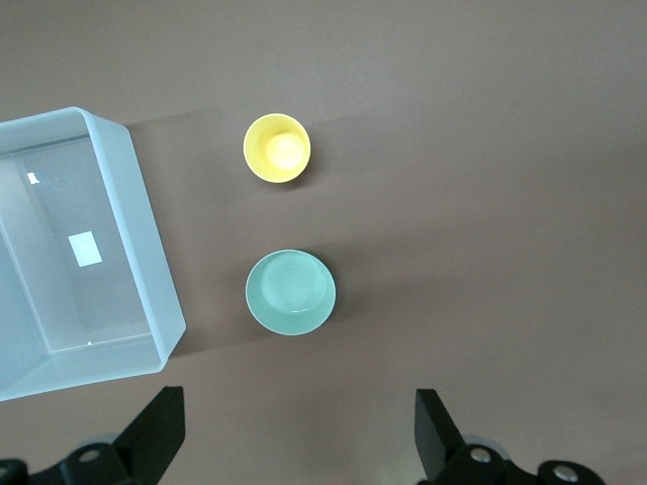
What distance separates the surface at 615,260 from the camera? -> 55.0 centimeters
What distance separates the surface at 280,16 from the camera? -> 49.1 centimeters
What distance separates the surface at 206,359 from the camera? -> 59.2 centimeters
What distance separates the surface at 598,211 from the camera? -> 53.6 centimeters
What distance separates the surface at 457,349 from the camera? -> 58.2 centimeters
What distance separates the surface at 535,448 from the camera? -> 61.6 centimeters
